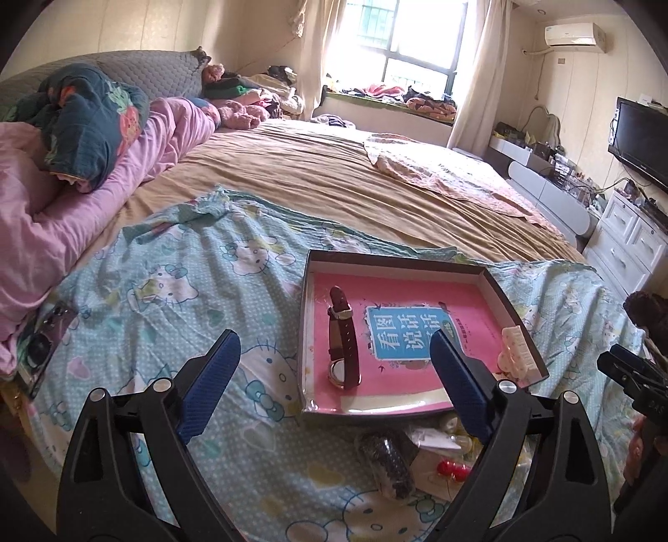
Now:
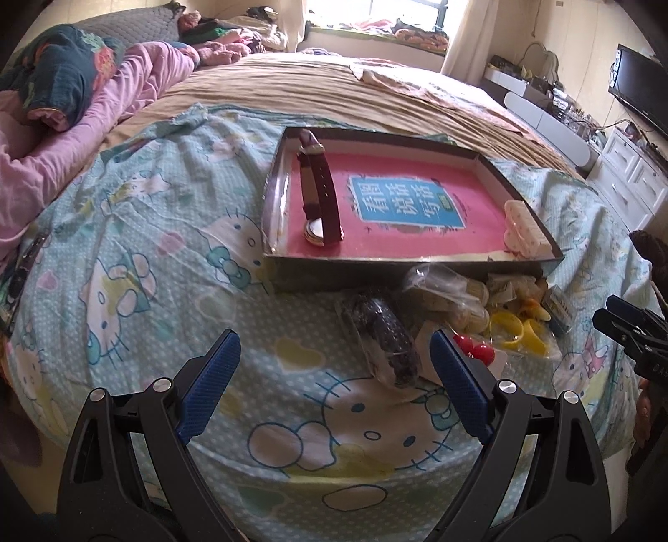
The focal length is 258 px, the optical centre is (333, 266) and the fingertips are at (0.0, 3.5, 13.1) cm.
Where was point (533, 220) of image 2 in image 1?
[525, 345]
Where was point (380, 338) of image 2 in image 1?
[387, 468]
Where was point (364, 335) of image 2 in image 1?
[375, 462]
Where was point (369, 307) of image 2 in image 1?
[380, 447]
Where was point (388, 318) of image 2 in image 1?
[394, 455]
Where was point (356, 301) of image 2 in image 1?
[371, 442]
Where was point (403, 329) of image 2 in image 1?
[404, 462]
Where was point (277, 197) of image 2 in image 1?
[305, 334]
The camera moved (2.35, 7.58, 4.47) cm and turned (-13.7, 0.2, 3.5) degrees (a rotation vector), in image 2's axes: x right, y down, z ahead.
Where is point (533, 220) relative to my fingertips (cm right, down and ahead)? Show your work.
Match in image 1: (525, 345)
Lens distortion: too large to triangulate
Depth by eye ≈ 22.4 cm
Right of the camera ≈ 22.8 cm
Down from the camera ≈ -5.2 cm
From the fingertips = (right, down, depth) − fingertips = (22.8, -5.2, 22.4) − (0.0, 3.5, 13.1) = (22.8, -8.7, 9.3) cm
Is that point where the fingertips would close? no
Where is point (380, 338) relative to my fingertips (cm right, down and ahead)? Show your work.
Match in image 1: (387, 468)
Lens distortion: too large to triangulate
Depth by eye ≈ 13.9 cm
Right of the camera ≈ 2.7 cm
Down from the camera ≈ 4.1 cm
From the fingertips = (right, down, depth) − fingertips = (2.7, 4.1, 13.9) − (0.0, 3.5, 13.1) = (2.7, 0.6, 0.8) cm
Is that point where the fingertips would close? maybe
